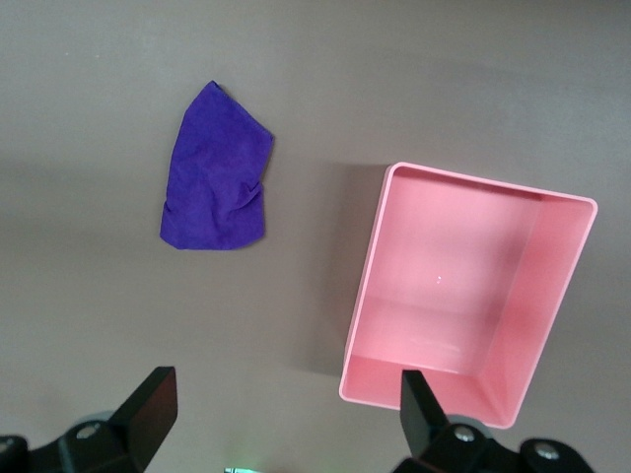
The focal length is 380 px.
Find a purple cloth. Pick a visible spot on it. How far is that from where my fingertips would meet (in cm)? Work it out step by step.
Where the fingertips would meet: at (292, 376), depth ≈ 16.4 cm
Purple cloth: at (217, 172), depth ≈ 52.7 cm
Forward = object depth − fingertip depth = 52.7 − 16.4 = 36.3 cm
Right of the fingertips ≈ -12.8 cm
Down from the fingertips ≈ -15.0 cm
Distance = √(forward² + right² + down²) = √(36.3² + (-12.8)² + (-15.0)²) = 41.3 cm
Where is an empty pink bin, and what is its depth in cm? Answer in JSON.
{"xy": [552, 286], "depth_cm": 47.8}
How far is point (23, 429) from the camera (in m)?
0.677
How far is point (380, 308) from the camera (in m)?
0.578
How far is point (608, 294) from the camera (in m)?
0.559
